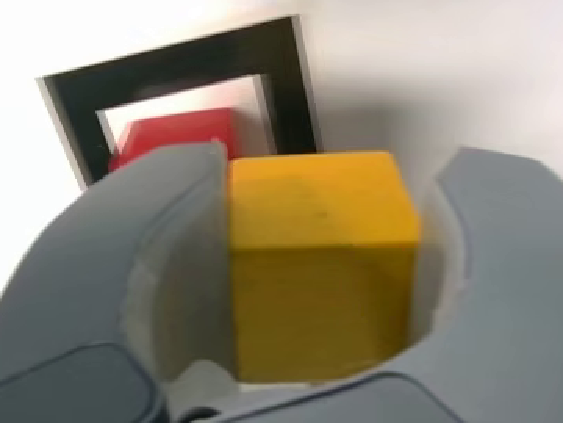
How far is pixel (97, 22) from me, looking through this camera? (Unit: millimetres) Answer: 211 mm.
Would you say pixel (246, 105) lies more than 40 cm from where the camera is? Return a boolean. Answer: False
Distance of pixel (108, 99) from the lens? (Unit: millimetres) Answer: 226 mm.
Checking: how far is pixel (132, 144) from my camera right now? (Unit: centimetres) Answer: 21.9 cm.
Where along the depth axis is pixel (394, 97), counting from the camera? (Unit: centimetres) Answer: 23.4 cm.
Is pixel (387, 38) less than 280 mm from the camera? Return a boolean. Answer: True
